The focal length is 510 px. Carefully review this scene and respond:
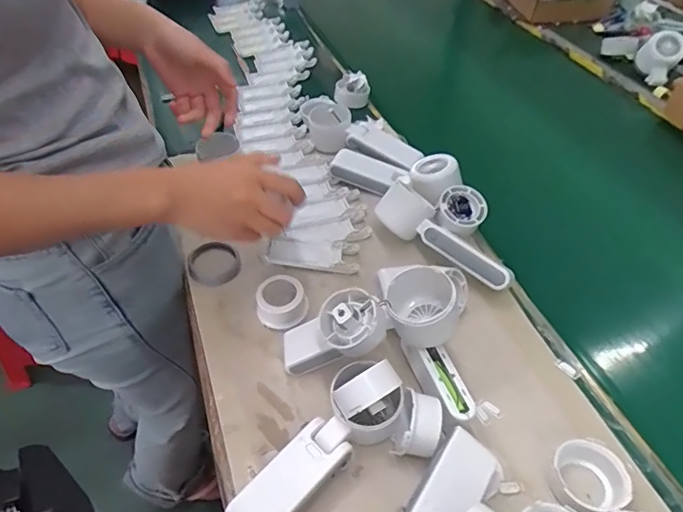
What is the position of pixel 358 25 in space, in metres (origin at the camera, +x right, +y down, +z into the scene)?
(0.046, -0.650, 1.454)

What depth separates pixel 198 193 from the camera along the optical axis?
411 millimetres

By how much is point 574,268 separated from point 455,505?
33.93 inches

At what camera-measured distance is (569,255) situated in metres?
1.119

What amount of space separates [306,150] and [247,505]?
47.9cm

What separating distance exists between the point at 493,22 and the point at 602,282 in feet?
1.982

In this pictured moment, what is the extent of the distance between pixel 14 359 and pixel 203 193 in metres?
1.121

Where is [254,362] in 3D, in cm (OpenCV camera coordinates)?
(-8.4, 10.2, 48.8)

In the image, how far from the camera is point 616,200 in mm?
1021

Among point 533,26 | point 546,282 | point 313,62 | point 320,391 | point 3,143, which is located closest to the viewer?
point 3,143

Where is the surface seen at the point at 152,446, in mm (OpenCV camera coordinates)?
(-307, 309, 810)

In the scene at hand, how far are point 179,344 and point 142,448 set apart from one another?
35.5cm

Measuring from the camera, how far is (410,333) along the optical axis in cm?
46.0

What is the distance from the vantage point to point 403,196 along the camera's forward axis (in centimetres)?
57.5

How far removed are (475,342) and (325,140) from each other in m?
0.346

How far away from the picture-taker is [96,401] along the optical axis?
1194mm

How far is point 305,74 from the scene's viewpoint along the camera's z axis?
87.0 centimetres

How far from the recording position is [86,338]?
0.511 m

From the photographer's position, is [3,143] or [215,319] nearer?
[3,143]

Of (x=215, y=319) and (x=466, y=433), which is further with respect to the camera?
(x=215, y=319)

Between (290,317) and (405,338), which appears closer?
(405,338)

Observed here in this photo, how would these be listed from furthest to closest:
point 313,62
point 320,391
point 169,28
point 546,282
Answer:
point 546,282 > point 313,62 > point 169,28 > point 320,391

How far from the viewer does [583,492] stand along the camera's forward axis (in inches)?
16.76
